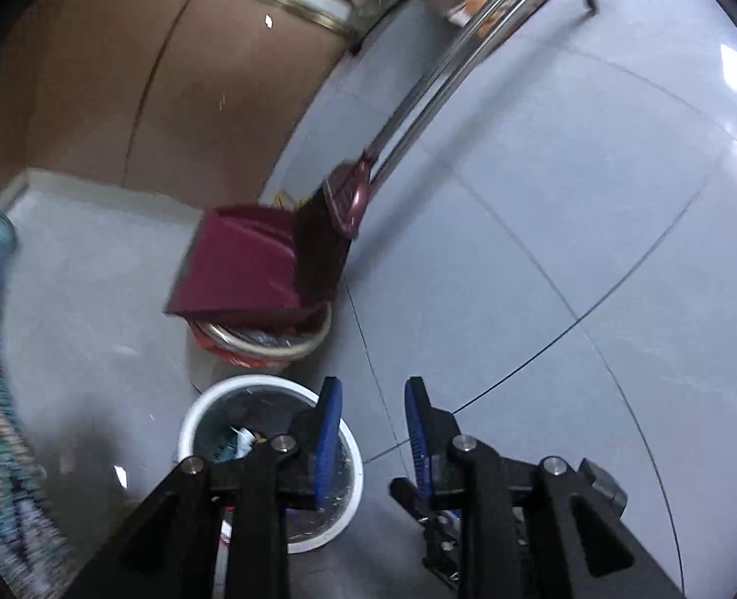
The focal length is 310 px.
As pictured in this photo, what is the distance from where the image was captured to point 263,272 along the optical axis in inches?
18.79

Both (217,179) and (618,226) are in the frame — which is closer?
(618,226)

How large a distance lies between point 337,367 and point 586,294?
45.8 cm

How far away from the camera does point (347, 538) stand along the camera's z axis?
44.7 cm

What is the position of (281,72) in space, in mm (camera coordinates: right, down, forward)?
(-223, -579, 596)

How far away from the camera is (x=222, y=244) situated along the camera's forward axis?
18.67 inches

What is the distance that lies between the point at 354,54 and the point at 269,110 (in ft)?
0.905

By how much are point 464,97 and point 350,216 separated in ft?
1.059

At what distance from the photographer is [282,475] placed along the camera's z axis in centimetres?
7.0

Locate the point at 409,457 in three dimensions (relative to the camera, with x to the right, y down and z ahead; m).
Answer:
(0.057, 0.222, 0.385)

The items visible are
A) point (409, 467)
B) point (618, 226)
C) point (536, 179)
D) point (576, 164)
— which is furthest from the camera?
point (409, 467)

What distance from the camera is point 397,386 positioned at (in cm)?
43.9

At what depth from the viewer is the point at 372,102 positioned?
1.870ft

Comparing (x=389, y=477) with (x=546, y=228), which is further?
(x=389, y=477)

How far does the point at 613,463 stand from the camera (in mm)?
179

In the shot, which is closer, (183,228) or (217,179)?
(217,179)

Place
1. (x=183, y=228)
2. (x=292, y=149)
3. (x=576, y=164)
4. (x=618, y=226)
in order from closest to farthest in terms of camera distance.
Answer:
(x=618, y=226) → (x=576, y=164) → (x=292, y=149) → (x=183, y=228)

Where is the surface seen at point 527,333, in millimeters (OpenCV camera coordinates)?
(170, 36, 293)

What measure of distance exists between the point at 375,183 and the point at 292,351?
0.276 m

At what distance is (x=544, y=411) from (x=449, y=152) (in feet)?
1.315

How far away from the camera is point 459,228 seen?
400 millimetres

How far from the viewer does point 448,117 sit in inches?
18.03

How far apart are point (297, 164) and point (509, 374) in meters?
0.608
